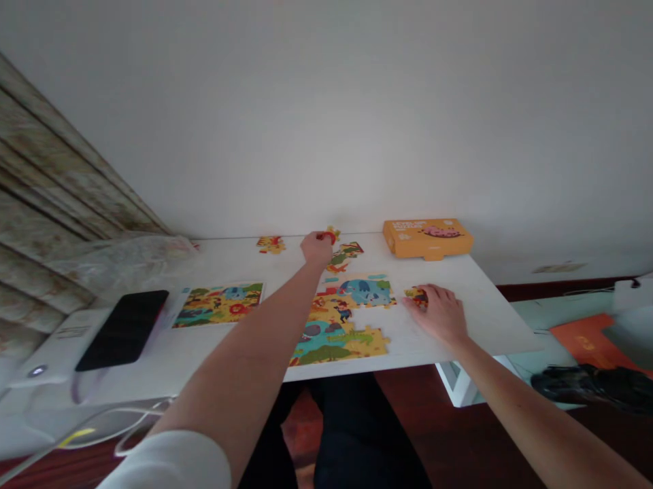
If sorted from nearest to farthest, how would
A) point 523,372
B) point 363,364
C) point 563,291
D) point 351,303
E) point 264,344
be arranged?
point 264,344, point 363,364, point 351,303, point 523,372, point 563,291

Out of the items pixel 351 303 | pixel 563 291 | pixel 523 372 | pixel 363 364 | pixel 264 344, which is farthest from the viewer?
pixel 563 291

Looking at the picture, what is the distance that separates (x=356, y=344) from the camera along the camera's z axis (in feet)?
1.292

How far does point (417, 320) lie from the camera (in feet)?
1.327

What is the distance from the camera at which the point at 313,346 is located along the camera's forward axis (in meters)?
0.397

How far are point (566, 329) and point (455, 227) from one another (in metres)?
0.558

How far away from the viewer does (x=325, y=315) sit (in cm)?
44.5

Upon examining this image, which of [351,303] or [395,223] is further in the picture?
[395,223]

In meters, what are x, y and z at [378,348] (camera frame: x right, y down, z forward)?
(0.098, 0.260, 0.383)

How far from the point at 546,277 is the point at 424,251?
1084mm

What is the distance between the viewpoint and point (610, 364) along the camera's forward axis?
44.4 centimetres

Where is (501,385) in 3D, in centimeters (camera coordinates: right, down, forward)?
(25.0, 26.9, 26.8)

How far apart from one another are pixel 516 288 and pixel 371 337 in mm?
1190

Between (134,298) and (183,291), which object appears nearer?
(134,298)

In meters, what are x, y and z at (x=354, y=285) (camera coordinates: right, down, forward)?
(0.071, 0.132, 0.501)

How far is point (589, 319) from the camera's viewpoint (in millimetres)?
501

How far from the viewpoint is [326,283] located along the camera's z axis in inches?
20.18

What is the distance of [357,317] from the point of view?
0.437 metres

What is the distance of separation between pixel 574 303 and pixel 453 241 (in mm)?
654

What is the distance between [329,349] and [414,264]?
0.331 metres

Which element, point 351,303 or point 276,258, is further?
point 276,258

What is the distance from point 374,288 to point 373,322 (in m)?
0.101

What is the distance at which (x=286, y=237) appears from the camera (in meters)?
0.667
